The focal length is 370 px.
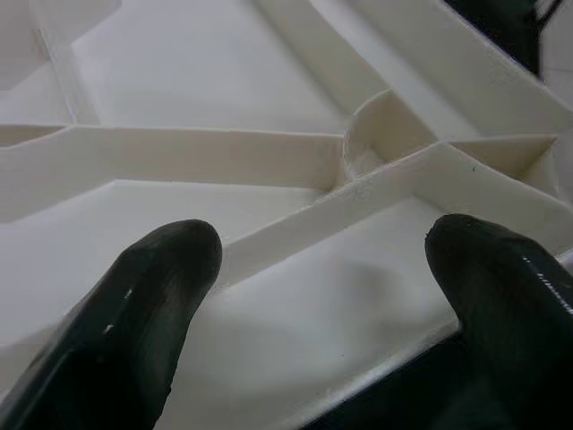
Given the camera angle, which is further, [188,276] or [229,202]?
[229,202]

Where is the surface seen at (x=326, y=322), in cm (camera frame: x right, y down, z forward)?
(1.1, 3.4, 11.9)

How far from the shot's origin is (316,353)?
113 mm

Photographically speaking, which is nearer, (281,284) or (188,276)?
(188,276)

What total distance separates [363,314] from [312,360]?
0.022 meters

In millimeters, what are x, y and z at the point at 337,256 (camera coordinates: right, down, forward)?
(17, 14, 130)

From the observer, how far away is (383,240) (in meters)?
0.133

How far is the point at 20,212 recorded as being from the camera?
0.448 feet

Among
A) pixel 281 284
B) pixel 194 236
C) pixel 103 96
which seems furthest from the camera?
pixel 103 96

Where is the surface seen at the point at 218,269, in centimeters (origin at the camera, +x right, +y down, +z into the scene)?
(-2.0, 1.4, 9.9)

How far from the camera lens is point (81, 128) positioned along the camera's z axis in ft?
0.429

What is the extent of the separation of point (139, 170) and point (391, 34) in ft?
0.478

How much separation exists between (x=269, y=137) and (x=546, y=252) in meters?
0.093

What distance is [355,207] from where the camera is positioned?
129 mm

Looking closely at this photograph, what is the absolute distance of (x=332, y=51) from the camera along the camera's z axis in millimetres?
175

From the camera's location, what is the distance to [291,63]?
19.0cm

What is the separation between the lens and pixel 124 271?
0.065 meters

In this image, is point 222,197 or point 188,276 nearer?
point 188,276

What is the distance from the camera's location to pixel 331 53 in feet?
0.576

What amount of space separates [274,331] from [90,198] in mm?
91

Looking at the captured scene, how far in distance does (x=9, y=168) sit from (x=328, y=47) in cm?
14.5

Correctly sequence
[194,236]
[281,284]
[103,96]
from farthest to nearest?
1. [103,96]
2. [281,284]
3. [194,236]
